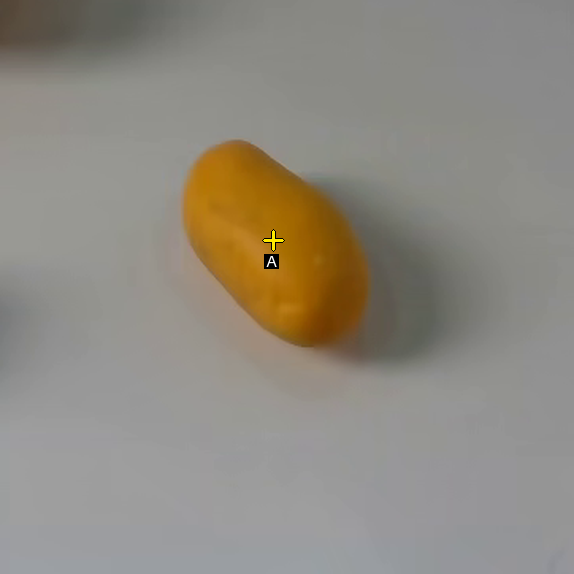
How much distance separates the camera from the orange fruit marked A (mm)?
411

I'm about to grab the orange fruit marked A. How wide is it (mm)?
61

